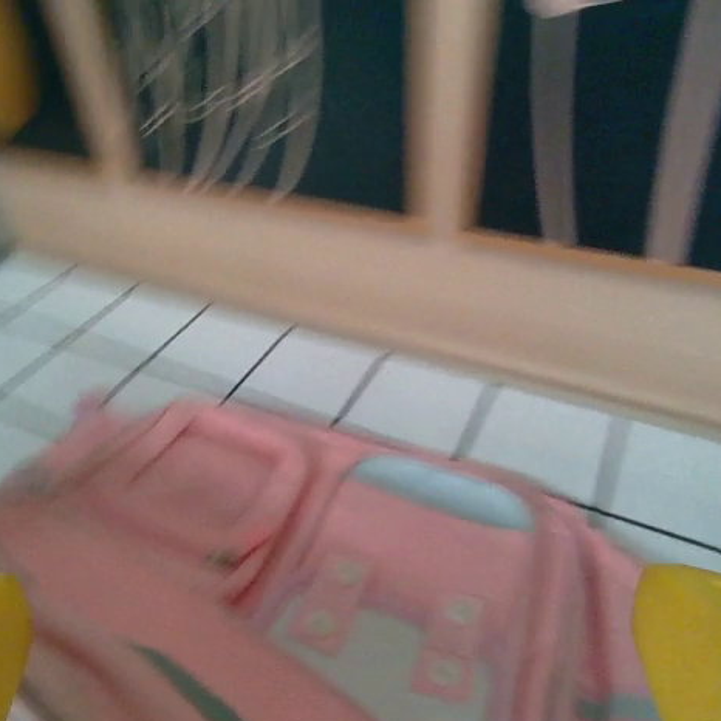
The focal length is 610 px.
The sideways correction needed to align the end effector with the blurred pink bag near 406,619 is 4.2 cm right.
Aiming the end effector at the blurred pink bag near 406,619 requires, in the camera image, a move down.
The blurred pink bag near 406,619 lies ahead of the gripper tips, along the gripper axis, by 14.1 cm.
